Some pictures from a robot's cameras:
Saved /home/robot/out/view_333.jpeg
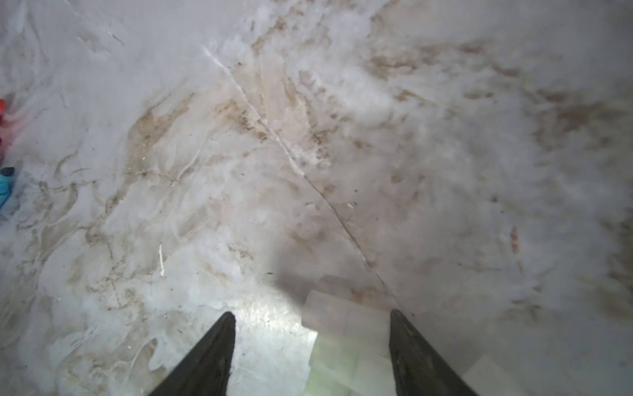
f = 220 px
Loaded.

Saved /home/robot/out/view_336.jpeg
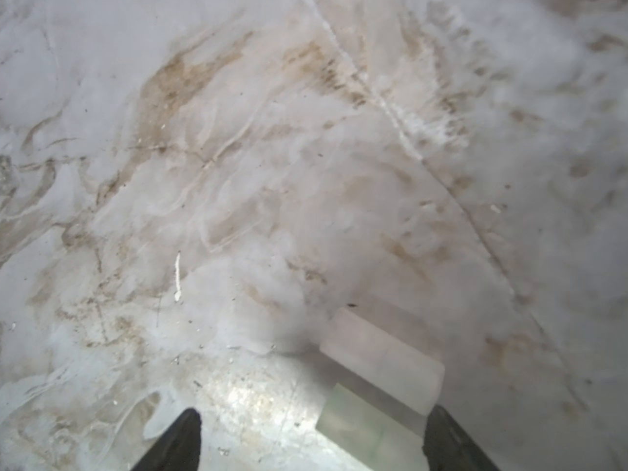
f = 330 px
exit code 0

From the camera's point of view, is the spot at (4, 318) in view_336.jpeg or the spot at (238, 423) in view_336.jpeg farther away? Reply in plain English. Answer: The spot at (4, 318) in view_336.jpeg is farther.
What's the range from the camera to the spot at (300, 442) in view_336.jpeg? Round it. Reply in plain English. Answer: The spot at (300, 442) in view_336.jpeg sits about 5 inches away.
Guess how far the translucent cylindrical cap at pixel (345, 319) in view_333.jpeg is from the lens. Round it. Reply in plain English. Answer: Estimated at 4 inches.
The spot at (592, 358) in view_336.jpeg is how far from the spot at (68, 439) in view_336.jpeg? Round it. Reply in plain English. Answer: Roughly 8 inches in a straight line.
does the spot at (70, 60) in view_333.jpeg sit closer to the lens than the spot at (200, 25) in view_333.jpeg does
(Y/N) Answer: N.
